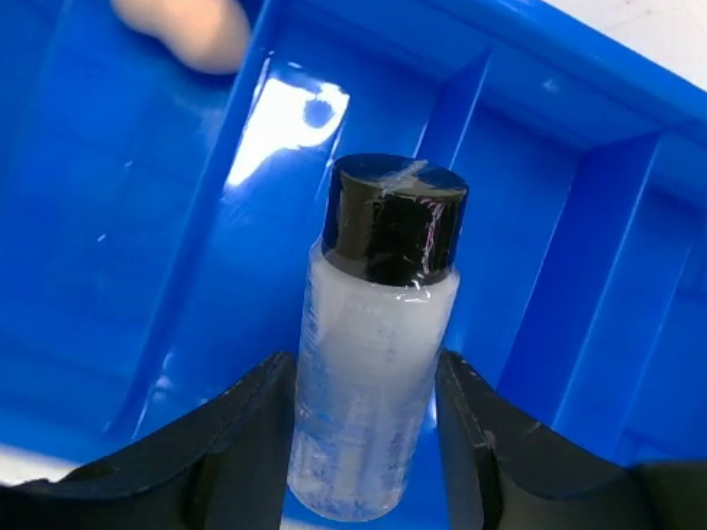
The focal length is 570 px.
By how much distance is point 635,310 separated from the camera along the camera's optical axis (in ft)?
0.962

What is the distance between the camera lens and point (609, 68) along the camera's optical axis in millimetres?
196

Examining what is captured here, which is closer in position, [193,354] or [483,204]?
[193,354]

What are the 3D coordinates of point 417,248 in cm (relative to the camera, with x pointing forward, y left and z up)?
(11.4, -1.3, 0.3)

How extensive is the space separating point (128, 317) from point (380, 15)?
0.534 ft

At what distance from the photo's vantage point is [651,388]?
0.948 feet

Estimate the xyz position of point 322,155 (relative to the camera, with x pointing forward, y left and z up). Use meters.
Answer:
(0.260, 0.014, 0.049)

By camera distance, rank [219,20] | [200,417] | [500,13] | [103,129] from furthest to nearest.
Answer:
1. [103,129]
2. [219,20]
3. [500,13]
4. [200,417]

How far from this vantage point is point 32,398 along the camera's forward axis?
0.195 m

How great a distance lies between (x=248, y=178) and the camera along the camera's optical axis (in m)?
0.254

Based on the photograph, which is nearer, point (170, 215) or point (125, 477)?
point (125, 477)

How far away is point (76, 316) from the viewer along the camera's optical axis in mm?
246

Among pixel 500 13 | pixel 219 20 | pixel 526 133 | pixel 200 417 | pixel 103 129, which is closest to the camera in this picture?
pixel 200 417

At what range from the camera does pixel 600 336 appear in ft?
0.952

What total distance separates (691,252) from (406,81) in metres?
0.179

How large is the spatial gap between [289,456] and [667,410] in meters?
0.221

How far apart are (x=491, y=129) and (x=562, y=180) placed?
0.151 feet

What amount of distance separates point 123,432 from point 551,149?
0.739ft

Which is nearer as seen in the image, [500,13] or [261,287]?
[500,13]

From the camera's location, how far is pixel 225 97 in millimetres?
253

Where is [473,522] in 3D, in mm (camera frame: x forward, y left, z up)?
(90, -20, -43)

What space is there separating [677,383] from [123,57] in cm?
29.8

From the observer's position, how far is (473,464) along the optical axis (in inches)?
3.45
